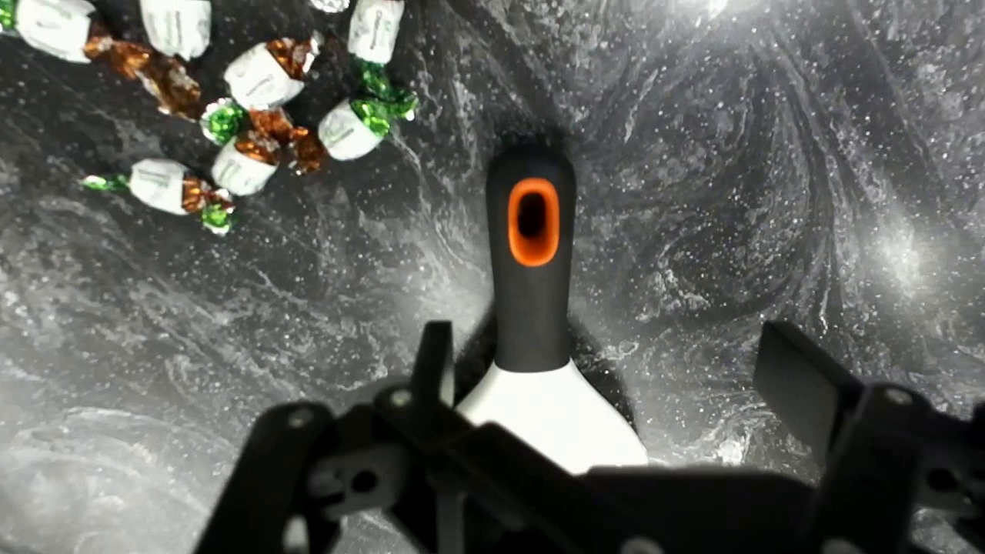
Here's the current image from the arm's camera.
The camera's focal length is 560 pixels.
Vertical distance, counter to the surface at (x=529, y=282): 3 cm
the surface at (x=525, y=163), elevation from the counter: 2 cm
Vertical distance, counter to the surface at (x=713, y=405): 0 cm
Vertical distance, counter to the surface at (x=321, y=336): 0 cm
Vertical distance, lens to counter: 23 cm
